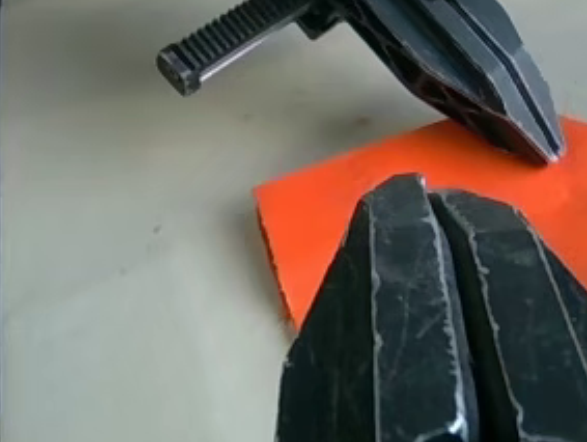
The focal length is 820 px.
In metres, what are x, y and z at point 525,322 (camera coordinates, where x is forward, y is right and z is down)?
(0.066, 0.019, 0.008)

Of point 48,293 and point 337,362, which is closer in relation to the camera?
point 337,362

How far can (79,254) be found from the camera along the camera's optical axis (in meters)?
0.223

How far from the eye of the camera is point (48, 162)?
0.828 ft

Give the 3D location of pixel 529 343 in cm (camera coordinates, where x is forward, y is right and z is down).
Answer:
(6.5, 1.9, 1.0)

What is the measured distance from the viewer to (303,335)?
0.073 metres

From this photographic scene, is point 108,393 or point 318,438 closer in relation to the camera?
point 318,438

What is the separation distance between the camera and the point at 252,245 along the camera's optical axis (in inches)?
8.23

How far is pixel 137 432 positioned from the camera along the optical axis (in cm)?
18.3

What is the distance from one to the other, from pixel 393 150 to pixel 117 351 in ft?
0.269

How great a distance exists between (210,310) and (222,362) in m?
0.015

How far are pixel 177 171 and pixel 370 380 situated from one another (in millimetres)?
178

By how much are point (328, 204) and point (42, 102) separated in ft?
0.400

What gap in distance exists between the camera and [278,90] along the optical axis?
24.4 cm

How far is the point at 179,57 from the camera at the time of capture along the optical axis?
18.6cm

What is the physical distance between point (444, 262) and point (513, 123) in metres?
0.124

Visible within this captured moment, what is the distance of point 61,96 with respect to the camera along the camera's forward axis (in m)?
0.272

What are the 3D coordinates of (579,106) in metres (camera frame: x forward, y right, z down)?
(0.194, 0.071, -0.028)

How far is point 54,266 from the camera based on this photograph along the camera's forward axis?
0.223 meters

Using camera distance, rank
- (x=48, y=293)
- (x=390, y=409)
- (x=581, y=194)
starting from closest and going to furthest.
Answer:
(x=390, y=409) → (x=581, y=194) → (x=48, y=293)

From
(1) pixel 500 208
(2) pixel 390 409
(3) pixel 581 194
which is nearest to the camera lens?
(2) pixel 390 409

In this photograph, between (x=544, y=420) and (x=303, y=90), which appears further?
(x=303, y=90)
